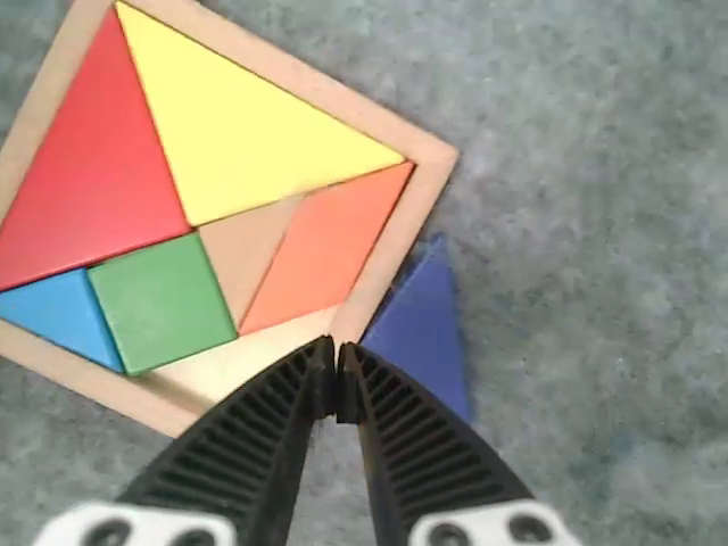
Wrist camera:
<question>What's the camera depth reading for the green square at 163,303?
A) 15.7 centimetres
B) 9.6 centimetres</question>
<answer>A)</answer>
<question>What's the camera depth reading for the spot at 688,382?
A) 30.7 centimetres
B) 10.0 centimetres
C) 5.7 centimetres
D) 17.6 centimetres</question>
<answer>D)</answer>
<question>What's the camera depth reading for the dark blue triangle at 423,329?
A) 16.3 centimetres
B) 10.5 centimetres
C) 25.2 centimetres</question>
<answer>A)</answer>
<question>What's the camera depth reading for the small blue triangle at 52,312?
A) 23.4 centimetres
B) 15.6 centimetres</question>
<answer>B)</answer>
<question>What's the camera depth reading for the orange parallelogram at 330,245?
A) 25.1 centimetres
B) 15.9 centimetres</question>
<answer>B)</answer>
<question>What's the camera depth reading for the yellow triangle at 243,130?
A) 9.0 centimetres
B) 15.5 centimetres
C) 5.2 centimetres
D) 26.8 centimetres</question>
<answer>B)</answer>
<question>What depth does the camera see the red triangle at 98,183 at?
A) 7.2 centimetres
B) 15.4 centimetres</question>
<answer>B)</answer>
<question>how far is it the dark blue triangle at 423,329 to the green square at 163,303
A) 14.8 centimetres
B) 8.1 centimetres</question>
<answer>B)</answer>
